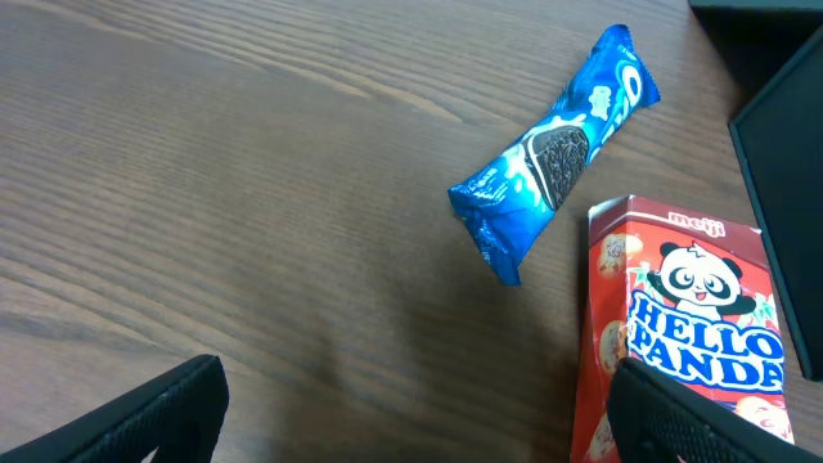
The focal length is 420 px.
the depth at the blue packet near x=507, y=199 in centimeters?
18.4 cm
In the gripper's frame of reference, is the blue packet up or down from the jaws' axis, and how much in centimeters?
up: 0.4 cm
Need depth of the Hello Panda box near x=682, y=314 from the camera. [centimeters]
15.7 cm
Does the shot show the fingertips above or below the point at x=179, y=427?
above
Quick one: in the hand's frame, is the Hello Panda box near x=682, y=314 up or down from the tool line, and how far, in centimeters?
down: 2.5 cm
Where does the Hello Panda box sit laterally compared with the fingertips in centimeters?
right: 10.2 cm
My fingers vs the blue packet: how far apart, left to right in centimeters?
right: 4.1 cm
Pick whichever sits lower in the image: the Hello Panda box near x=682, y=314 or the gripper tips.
the gripper tips
